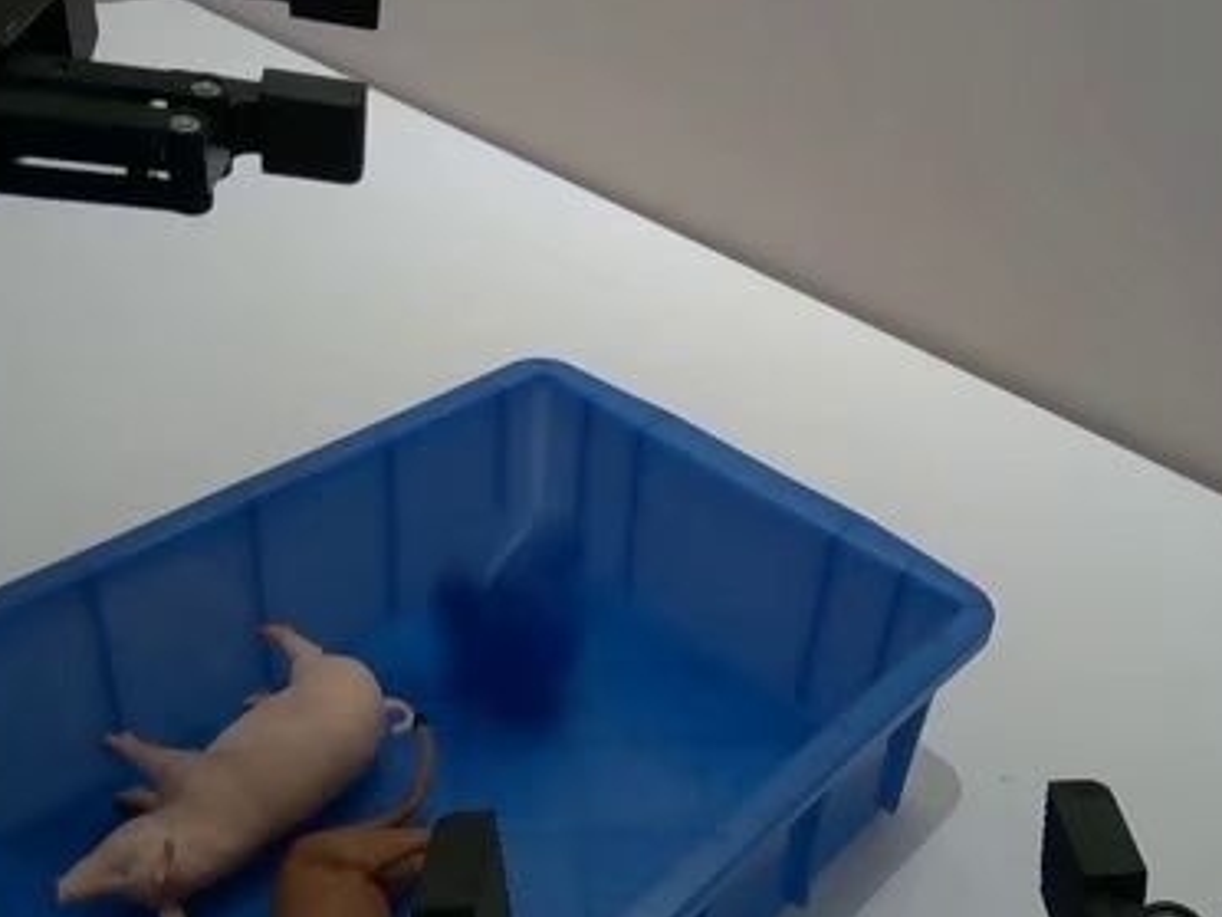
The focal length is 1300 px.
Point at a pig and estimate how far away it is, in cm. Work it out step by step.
Position in the image: (221, 800)
Opposite edges: (94, 898), (338, 654)
Size in the image = √((338 - 94)² + (898 - 654)²) = 345 px
Actual size ≈ 8.5 cm
Depth = focal length × actual size / size in the image = 1300 × 8.5 / 345 = 32.0 cm
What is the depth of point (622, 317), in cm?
61.9
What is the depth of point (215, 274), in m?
0.60
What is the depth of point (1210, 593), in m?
0.50
